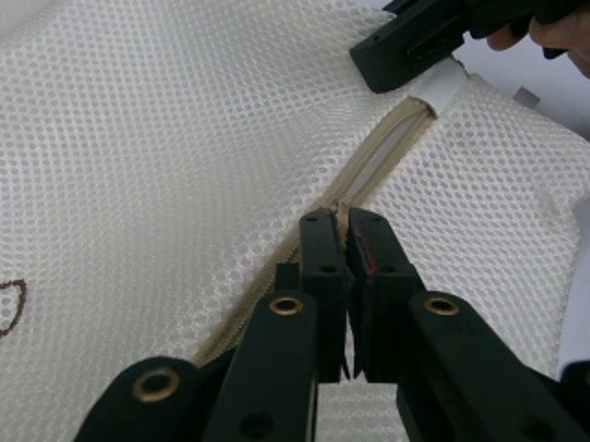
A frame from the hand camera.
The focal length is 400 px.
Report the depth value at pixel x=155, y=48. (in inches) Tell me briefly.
Looking through the camera, pixel x=155, y=48 is about 8.3 in away.

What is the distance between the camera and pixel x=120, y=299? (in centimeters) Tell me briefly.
The camera sees pixel x=120, y=299 at a depth of 16.3 cm.

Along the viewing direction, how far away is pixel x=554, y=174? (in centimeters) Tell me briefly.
Relative to the camera, pixel x=554, y=174 sits at a depth of 17.4 cm.

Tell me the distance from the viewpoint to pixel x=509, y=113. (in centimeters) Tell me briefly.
In camera coordinates, pixel x=509, y=113 has a depth of 18.2 cm.

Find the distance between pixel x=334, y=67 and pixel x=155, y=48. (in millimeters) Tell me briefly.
Pixel x=334, y=67 and pixel x=155, y=48 are 95 mm apart.

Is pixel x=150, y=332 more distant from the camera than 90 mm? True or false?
true

